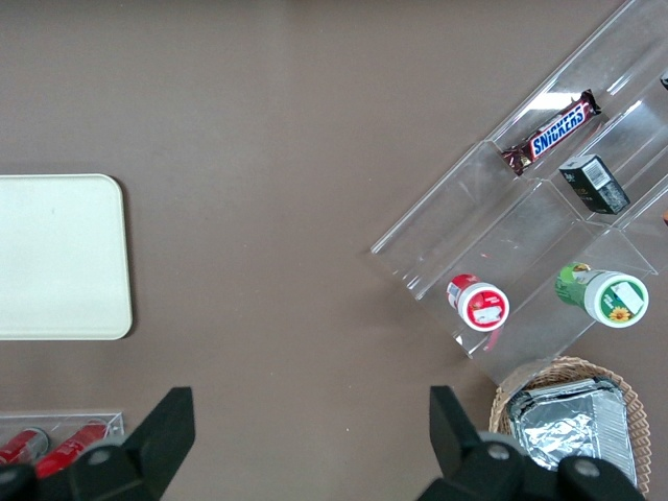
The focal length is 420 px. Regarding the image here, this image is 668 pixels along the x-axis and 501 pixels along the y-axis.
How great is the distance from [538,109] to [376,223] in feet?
0.892

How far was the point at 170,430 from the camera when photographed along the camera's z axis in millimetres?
120

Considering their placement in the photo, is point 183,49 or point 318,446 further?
point 318,446

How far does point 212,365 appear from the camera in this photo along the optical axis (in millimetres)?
651

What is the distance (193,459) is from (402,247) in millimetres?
477

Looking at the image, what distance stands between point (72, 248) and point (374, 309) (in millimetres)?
467

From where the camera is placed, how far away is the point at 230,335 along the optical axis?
0.643 m

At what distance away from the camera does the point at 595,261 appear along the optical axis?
1.840ft

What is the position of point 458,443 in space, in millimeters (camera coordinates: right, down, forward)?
(30, 50, 106)

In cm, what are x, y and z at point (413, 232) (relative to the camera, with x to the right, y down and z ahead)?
(10.8, -2.2, 60.9)

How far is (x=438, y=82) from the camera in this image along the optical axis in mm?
581

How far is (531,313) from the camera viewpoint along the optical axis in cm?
59.4

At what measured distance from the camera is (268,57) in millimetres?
584

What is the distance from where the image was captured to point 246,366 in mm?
649

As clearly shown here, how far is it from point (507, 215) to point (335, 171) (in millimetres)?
256

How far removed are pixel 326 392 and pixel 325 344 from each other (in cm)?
7.9

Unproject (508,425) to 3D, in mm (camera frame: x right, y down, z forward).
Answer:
(232, 246, 575)

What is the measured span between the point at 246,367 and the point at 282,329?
0.086 meters

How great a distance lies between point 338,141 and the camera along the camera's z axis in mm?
596

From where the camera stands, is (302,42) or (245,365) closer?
(302,42)

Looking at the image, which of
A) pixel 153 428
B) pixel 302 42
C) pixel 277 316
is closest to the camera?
pixel 153 428

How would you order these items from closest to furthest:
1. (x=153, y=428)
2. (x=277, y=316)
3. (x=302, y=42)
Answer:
(x=153, y=428) < (x=302, y=42) < (x=277, y=316)

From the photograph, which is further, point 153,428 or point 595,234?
point 595,234
